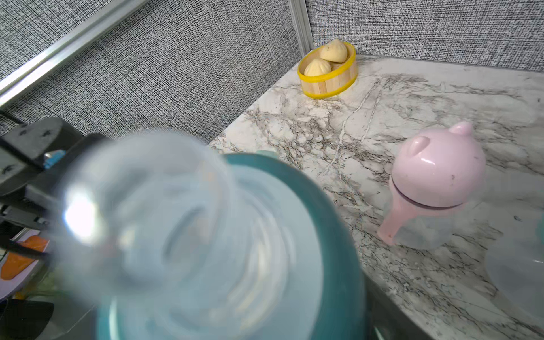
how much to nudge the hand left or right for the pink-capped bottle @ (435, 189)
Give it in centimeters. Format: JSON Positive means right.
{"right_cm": 15.3}

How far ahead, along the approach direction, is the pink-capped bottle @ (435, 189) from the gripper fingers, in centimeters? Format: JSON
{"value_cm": 8.3}

